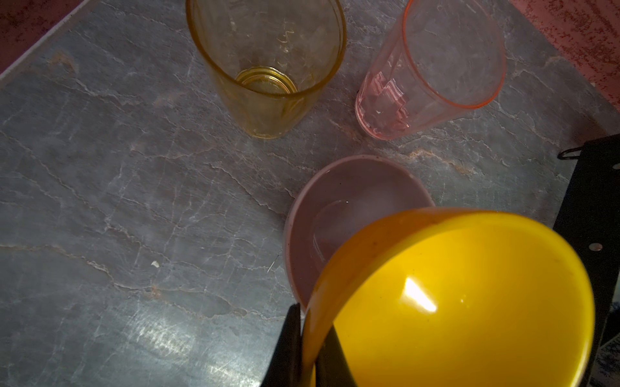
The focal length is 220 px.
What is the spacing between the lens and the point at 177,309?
0.550ft

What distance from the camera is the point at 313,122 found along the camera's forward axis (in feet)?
0.69

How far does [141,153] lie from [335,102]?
0.579ft

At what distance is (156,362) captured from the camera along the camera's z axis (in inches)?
6.33

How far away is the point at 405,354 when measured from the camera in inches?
4.40

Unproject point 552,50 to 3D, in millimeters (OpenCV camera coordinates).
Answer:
(349, -190, 311)

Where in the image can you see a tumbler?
[265,100]

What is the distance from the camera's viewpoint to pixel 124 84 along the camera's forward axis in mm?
177

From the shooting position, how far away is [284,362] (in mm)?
64

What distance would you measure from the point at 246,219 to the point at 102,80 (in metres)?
0.15

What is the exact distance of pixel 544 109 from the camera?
29.3cm

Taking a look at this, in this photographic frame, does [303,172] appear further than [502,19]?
No

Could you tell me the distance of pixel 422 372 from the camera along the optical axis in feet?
0.36

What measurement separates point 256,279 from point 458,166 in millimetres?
242

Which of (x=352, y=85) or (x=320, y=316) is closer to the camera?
(x=320, y=316)

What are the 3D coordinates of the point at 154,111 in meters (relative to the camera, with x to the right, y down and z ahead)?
(-0.127, -0.063, 0.180)

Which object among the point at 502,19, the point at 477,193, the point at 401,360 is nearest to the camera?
the point at 401,360

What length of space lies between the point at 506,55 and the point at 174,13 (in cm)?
39.4
